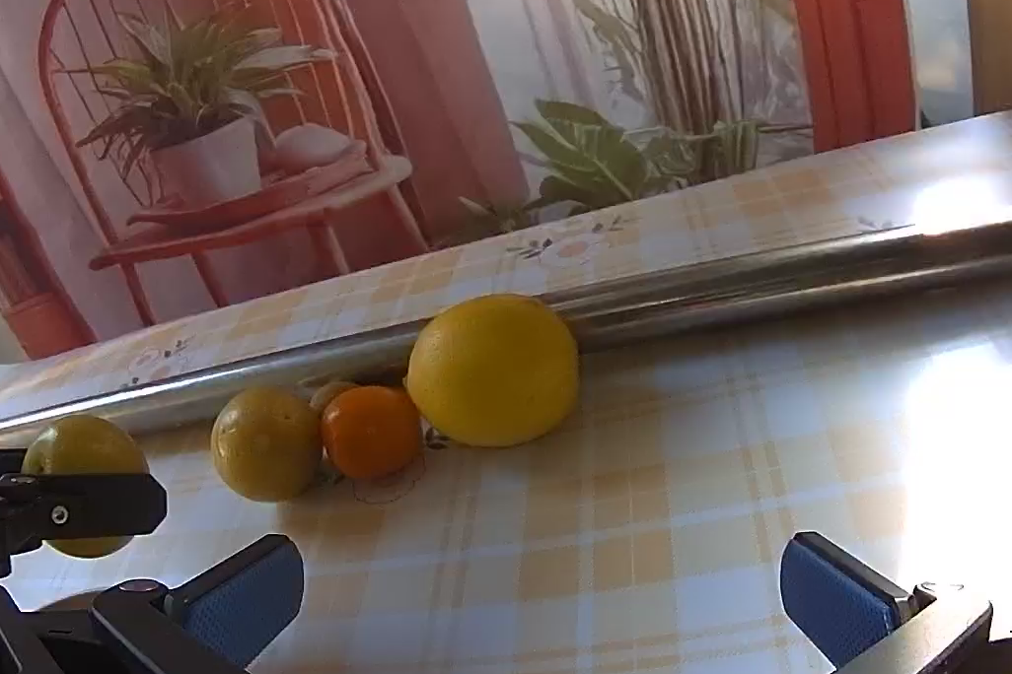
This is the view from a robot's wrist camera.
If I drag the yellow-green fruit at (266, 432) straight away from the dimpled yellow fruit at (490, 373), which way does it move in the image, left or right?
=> left
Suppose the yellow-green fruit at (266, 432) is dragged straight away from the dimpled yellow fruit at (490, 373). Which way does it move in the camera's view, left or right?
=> left
